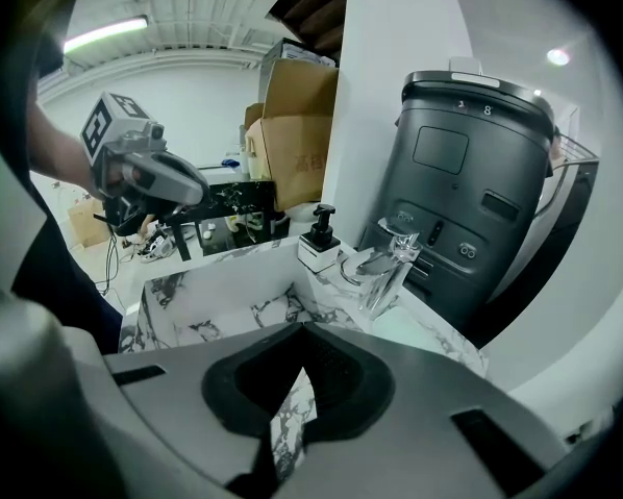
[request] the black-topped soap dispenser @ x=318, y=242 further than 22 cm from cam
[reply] Yes
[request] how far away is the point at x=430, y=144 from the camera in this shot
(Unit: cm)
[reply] 36.1
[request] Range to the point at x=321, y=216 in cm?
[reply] 29.6
